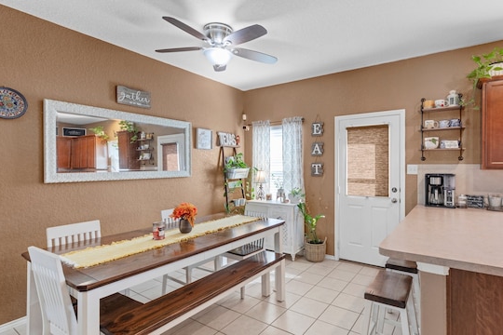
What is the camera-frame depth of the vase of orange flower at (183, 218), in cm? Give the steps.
Edge pixels: (184, 202), (184, 233)
True size across the view ≈ 27.1 cm
Size in the image = 233 - 202 = 31 px
Focal length ≈ 260 px
Distance = focal length × true size / size in the image = 260 × 27.1 / 31 = 227.3 cm
